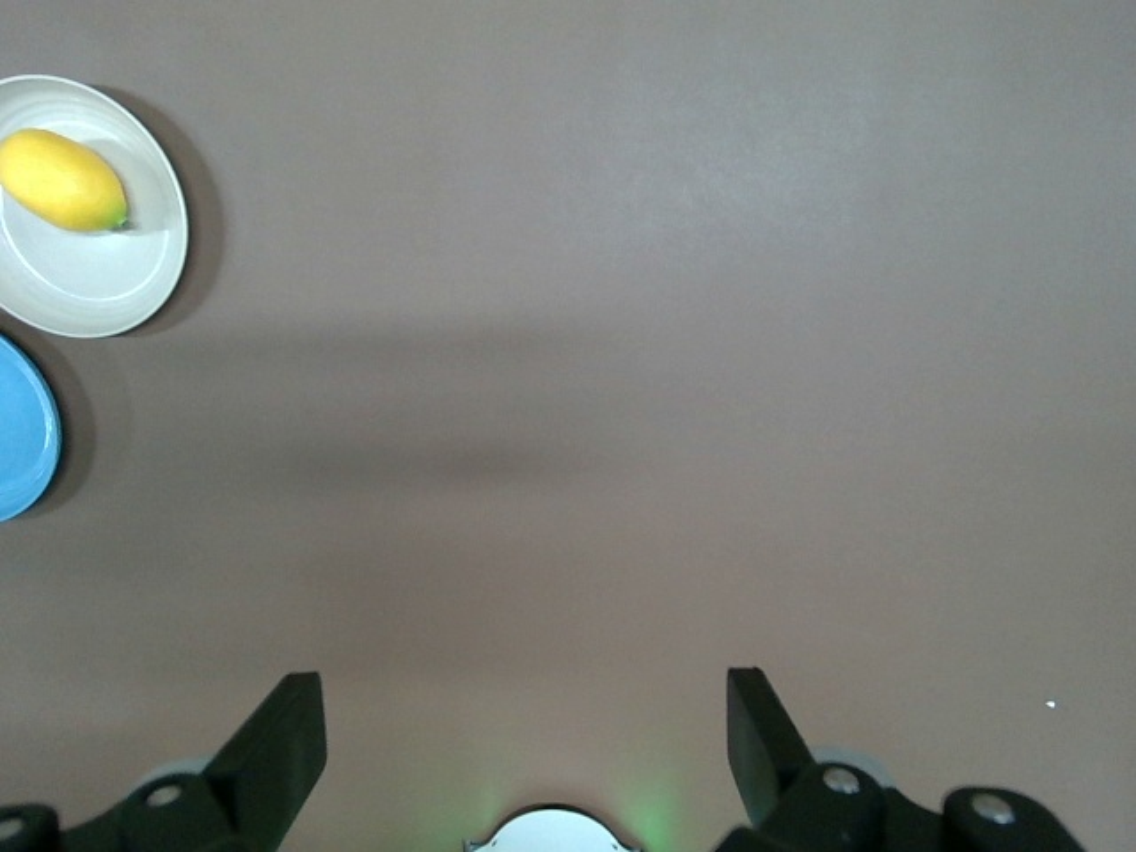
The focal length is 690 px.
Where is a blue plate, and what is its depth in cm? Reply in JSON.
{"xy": [29, 416], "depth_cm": 59.3}
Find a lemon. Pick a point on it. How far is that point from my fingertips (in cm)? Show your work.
Where the fingertips would meet: at (527, 678), depth ≈ 16.4 cm
Lemon: at (48, 173), depth ≈ 49.4 cm
Ahead = object depth - fingertip depth = 49.4 - 16.4 = 33.0 cm
Right of the fingertips ≈ -36.9 cm
Down from the fingertips ≈ -24.6 cm
Straight-line distance = sqrt(ahead^2 + right^2 + down^2) = sqrt(33.0^2 + (-36.9)^2 + (-24.6)^2) = 55.3 cm
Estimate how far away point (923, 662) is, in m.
0.634
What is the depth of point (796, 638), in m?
0.632
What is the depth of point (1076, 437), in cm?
57.5
